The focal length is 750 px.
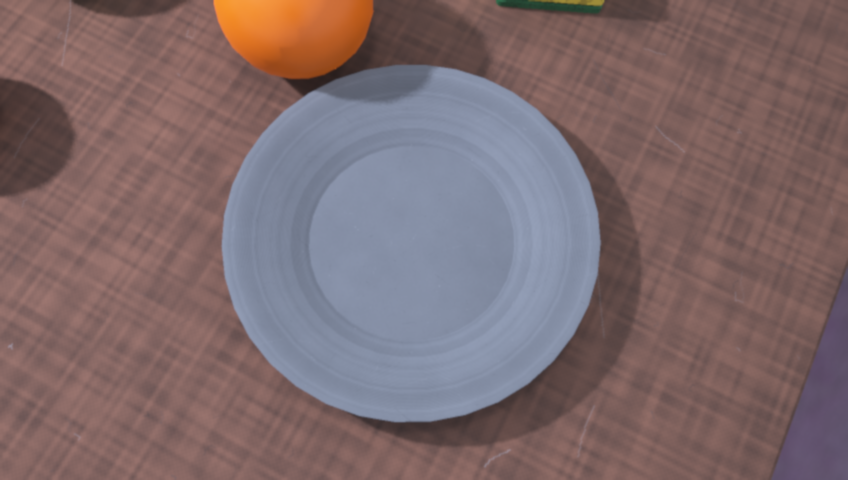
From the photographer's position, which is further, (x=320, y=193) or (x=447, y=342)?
(x=320, y=193)

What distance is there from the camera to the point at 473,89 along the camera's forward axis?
1.210 ft

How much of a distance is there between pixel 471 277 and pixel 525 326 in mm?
35

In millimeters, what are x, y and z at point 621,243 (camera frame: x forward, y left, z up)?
(361, -96, -2)

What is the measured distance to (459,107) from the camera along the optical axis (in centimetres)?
37.0

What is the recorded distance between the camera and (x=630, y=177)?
0.37 metres

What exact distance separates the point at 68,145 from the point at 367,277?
0.17m

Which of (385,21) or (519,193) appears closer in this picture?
(519,193)

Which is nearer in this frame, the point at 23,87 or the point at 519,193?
the point at 519,193

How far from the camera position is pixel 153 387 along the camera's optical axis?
1.110 feet

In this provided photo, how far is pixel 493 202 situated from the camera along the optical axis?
364 mm

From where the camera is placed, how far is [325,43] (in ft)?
1.13

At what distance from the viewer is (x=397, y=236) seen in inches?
14.09

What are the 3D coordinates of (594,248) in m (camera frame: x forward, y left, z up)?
(0.341, -0.078, -0.004)

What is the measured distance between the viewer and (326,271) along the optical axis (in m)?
0.35

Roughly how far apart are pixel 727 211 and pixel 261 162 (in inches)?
9.00
